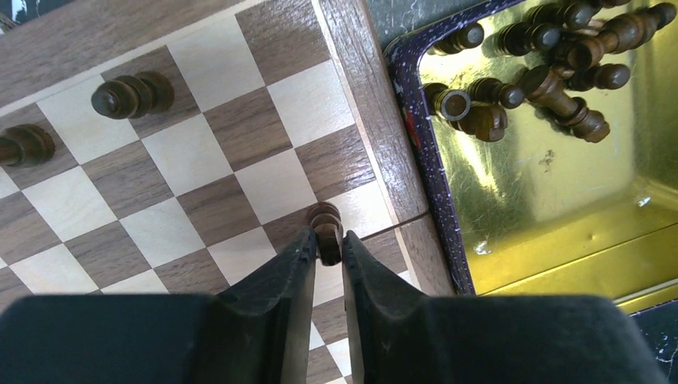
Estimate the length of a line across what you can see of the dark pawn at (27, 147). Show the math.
Actual size ≈ 1.7 cm
Endpoints: (27, 125), (27, 166)
Size in the image = 166 - 125 = 41 px
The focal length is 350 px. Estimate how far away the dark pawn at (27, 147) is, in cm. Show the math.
Depth = focal length · actual size / size in the image = 350 · 1.7 / 41 = 14.5 cm
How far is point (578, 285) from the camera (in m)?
0.212
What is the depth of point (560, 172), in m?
0.201
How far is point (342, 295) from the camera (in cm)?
19.3
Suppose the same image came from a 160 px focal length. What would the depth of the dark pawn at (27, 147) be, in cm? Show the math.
Depth = focal length · actual size / size in the image = 160 · 1.7 / 41 = 6.6 cm
